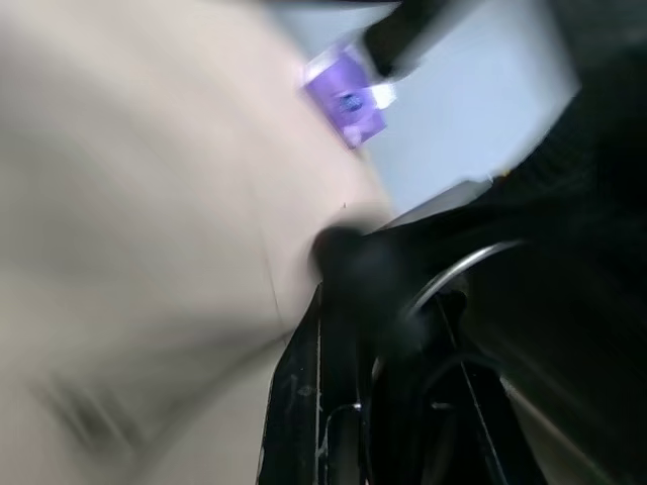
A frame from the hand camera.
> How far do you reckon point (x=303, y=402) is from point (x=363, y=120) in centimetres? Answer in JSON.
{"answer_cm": 54.7}
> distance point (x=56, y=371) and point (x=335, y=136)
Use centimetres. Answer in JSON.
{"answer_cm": 49.7}
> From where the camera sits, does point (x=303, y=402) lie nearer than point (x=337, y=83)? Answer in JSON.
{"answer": true}
